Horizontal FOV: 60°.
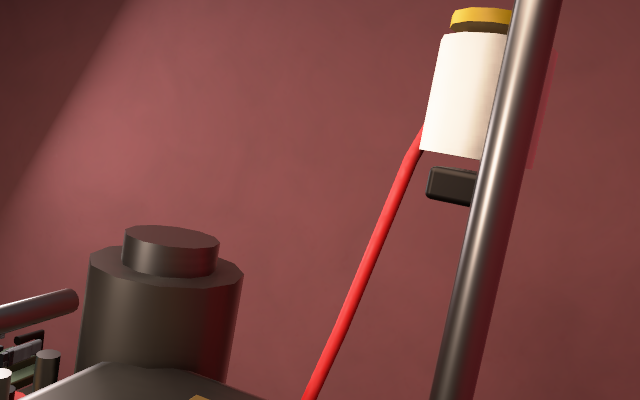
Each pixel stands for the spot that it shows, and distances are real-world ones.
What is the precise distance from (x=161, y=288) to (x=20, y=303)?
0.47 metres

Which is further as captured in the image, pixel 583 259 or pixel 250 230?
pixel 250 230

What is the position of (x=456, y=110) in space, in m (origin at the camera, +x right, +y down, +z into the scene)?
(0.202, -0.133, 0.821)

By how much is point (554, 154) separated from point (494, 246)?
1.60 m

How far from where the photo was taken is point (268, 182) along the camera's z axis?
2604 millimetres

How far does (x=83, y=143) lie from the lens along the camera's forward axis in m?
2.98

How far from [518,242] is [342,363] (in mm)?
946

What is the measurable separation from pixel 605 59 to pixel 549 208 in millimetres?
596

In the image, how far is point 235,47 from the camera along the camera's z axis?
263.1 cm

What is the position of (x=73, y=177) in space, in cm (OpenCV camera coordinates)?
(-133.9, -12.2, 301.1)

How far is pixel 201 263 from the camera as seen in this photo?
0.91m

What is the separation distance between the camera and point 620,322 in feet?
6.94

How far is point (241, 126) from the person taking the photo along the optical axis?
264.0cm

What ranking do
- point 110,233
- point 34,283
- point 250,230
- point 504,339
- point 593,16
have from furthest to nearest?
1. point 34,283
2. point 110,233
3. point 250,230
4. point 504,339
5. point 593,16

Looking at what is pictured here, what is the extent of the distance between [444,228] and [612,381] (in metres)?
0.86

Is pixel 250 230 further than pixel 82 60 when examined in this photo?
No

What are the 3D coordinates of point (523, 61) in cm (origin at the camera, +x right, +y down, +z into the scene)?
(26.2, -17.8, 71.3)

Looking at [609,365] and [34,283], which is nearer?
[609,365]

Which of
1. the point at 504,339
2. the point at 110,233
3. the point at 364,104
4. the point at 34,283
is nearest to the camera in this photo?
the point at 504,339

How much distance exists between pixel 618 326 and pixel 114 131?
8.190 feet

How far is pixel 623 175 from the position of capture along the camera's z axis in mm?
2087

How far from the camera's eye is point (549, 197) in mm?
2181

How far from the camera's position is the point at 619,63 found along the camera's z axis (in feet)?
6.80
